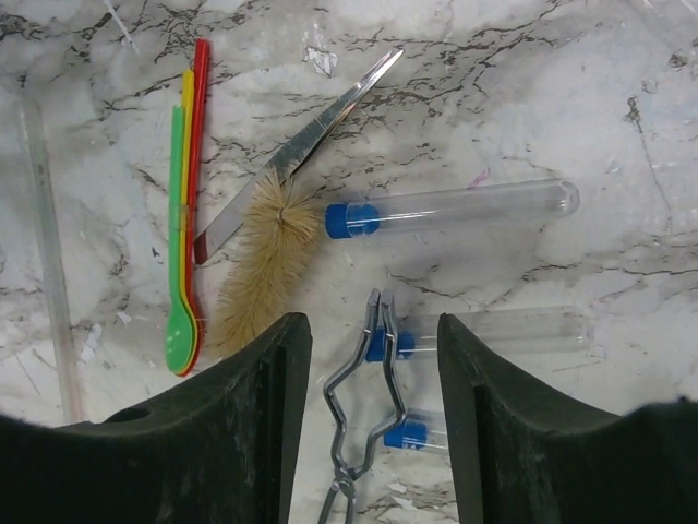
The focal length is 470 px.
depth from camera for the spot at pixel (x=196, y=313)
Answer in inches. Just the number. 8.5
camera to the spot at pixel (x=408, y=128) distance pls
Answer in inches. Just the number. 6.2
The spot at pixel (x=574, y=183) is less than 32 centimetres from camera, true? yes
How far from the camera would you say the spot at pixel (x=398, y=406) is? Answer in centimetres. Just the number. 19.9
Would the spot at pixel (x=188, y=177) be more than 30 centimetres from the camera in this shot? no
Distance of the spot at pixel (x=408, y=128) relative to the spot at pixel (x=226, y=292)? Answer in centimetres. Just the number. 10.0
